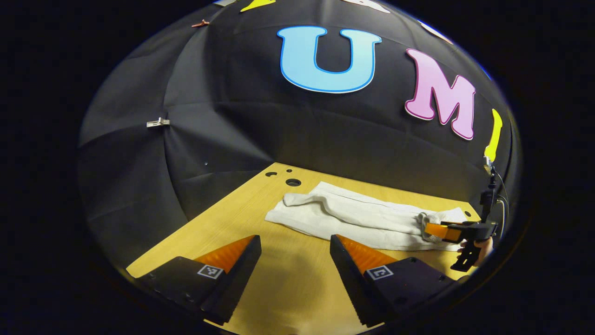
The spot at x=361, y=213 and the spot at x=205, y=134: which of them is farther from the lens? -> spot at x=205, y=134
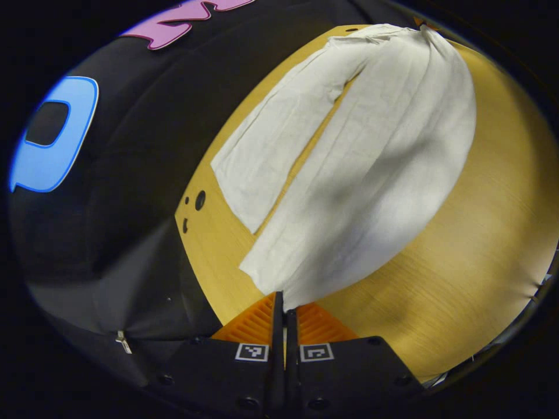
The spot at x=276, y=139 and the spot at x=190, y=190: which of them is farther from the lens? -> spot at x=190, y=190
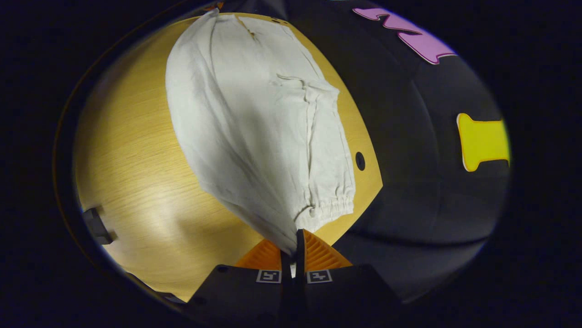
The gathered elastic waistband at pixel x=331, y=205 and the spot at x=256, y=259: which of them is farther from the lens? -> gathered elastic waistband at pixel x=331, y=205
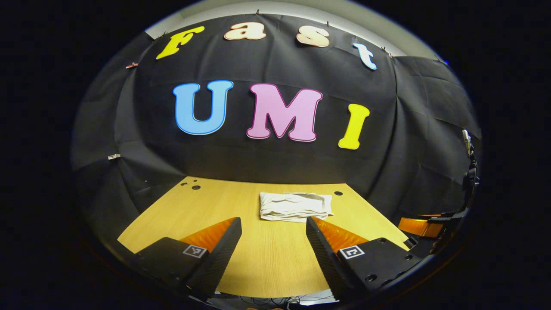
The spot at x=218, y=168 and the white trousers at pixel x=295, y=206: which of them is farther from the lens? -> spot at x=218, y=168
